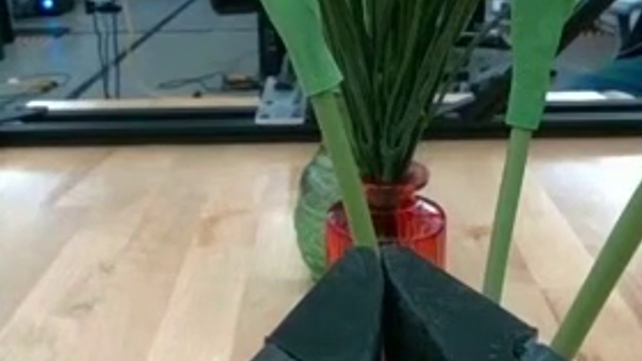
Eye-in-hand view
(1) Give me the range from the camera to the point at (449,357).
Solution: approx. 0.074 metres
(2) Distance to the point at (493,175) exceeds distance to the point at (51,313) by how much?
Solution: approx. 0.194 metres
(3) What is the direct line distance between the point at (493,175) and the point at (51,313)?
Solution: approx. 0.387 metres
(4) Camera distance of the point at (571,134)?
Solution: approx. 0.775 metres
(5) Now find how far the point at (249,235) is from the point at (449,357).
Solution: approx. 0.499 metres
(6) Looking at this photo, what's the depth of the point at (238,125)?
Solution: approx. 0.796 metres
